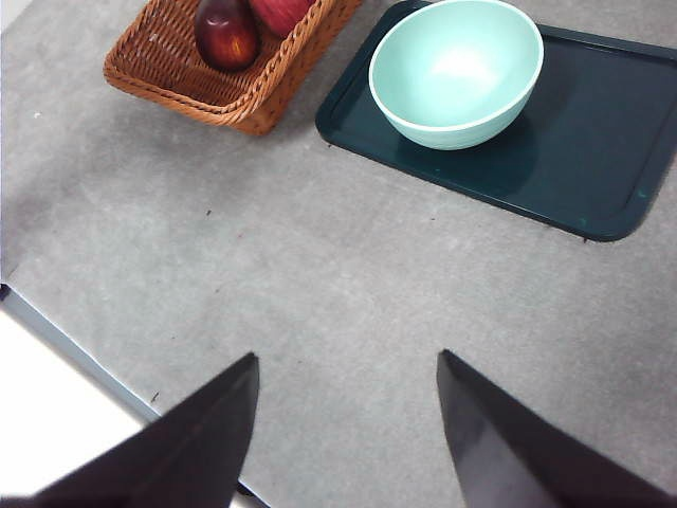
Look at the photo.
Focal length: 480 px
fingertip advance needed to reach the teal bowl at x=455, y=71	31.3 centimeters
Up or down in image to aim the gripper at the teal bowl at x=455, y=71	up
sensor-to-dark tray at x=579, y=164 distance	33.9 centimeters
pre-approach end effector alignment for the dark tray at x=579, y=164	right by 16.3 centimeters, up by 0.8 centimeters
